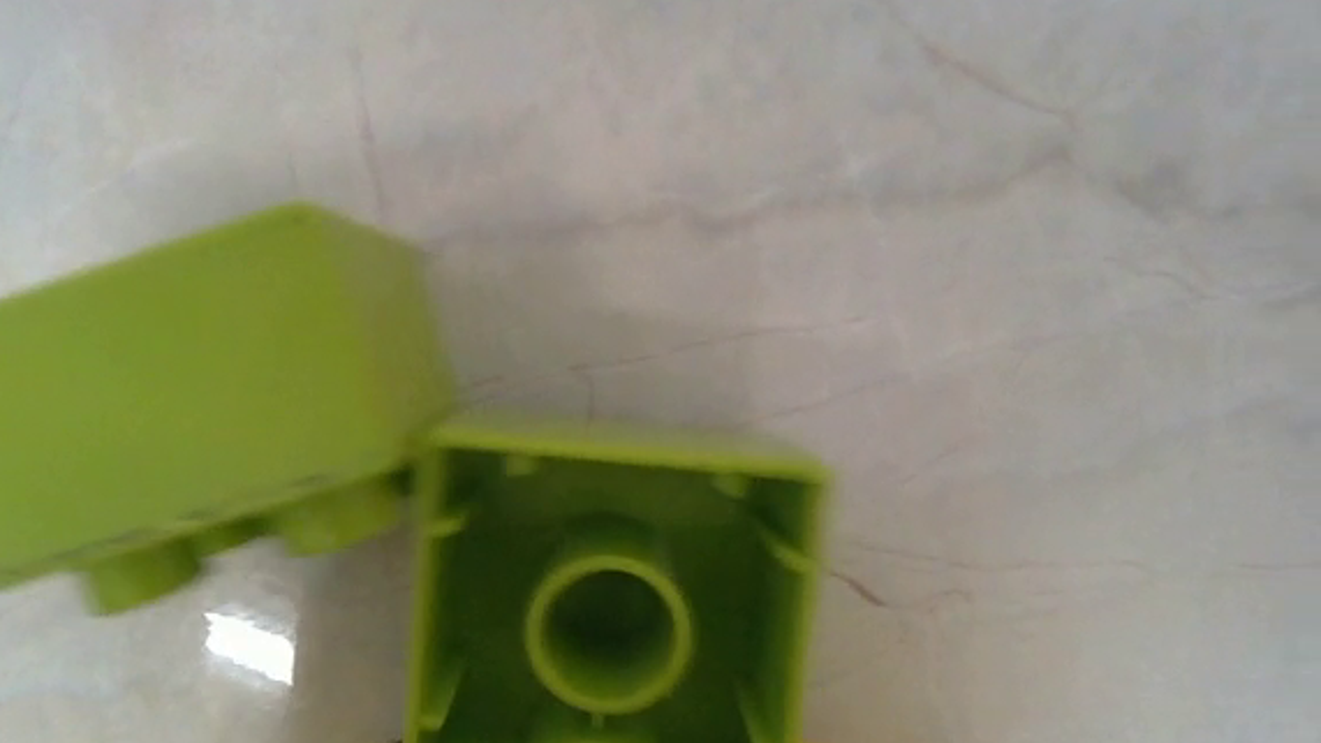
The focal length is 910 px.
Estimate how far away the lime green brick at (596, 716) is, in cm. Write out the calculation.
Actual span ≈ 3.2 cm
Endpoints: (408, 707), (796, 726)
Span in pixels = √((796 − 408)² + (726 − 707)²) = 388 px
Distance from the camera = focal length × actual span / span in pixels = 910 × 3.2 / 388 = 7.5 cm
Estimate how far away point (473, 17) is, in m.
0.087
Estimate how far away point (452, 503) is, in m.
0.073
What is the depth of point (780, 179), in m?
0.088
